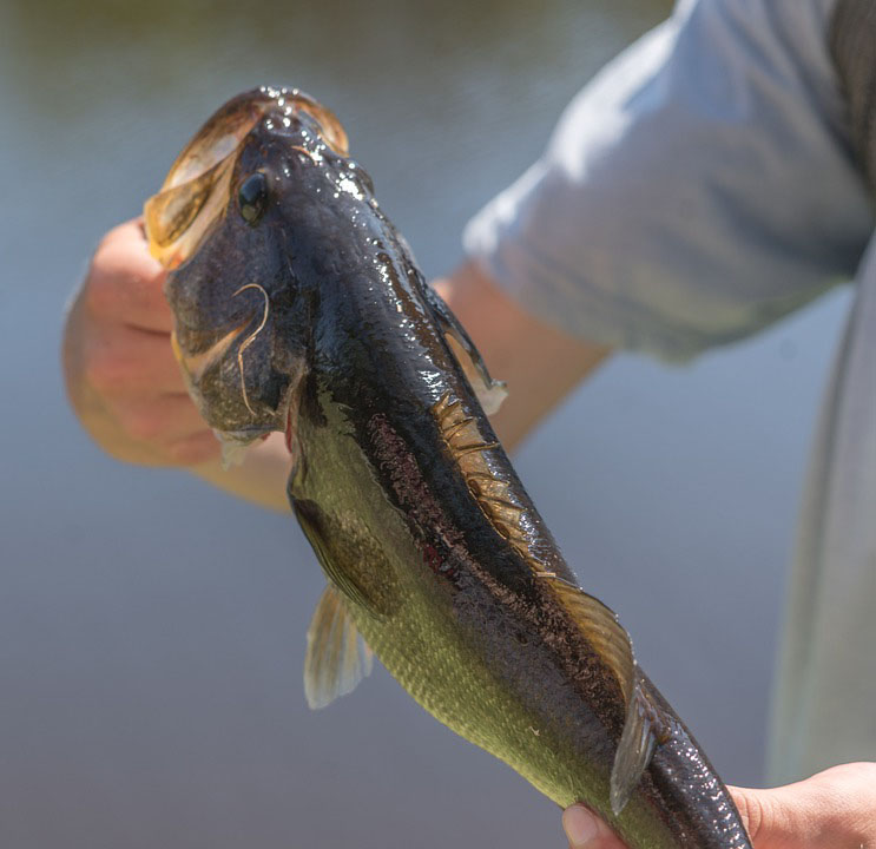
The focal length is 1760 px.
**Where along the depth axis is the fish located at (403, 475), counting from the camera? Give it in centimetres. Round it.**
57 centimetres

